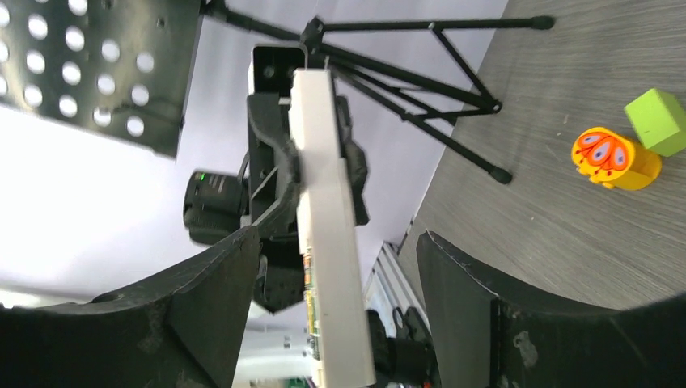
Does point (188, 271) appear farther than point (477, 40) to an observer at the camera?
No

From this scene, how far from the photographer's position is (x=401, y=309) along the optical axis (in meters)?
0.64

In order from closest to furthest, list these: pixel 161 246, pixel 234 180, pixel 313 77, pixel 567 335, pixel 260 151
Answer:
1. pixel 567 335
2. pixel 313 77
3. pixel 260 151
4. pixel 234 180
5. pixel 161 246

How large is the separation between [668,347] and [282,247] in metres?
0.32

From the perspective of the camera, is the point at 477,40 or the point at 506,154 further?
the point at 477,40

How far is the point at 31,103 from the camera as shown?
459 mm

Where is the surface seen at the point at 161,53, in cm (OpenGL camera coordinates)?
(-23.3, 18.0, -44.0)

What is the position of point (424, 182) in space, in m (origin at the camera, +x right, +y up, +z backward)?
(0.159, 0.026, -0.704)

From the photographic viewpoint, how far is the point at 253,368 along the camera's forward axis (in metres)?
0.45

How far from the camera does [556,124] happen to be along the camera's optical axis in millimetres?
406

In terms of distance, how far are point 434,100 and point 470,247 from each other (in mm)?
281

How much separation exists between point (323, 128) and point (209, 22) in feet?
1.79

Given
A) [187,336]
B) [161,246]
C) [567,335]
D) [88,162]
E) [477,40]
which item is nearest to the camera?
[567,335]

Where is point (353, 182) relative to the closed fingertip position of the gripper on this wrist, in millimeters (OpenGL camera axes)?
(7, 23, -15)

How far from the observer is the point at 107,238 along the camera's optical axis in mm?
713

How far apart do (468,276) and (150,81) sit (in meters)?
0.49

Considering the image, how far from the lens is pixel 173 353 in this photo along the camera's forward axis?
7.4 cm

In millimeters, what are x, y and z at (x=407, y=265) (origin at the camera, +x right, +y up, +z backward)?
(119, -135, -669)

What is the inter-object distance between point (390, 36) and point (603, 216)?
18.39 inches

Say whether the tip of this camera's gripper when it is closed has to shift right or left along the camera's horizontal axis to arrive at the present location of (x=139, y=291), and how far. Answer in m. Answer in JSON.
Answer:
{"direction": "left", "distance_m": 0.042}

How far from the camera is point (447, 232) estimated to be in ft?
1.87

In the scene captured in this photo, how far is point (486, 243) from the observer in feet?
1.54

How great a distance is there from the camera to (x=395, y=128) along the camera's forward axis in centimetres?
70.2

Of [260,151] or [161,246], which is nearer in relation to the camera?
[260,151]

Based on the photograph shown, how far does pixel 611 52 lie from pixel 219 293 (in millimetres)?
446

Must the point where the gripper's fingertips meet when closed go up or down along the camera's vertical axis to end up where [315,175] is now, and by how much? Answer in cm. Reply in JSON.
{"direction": "up", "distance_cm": 2.6}

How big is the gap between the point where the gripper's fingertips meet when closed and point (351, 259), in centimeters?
1.3
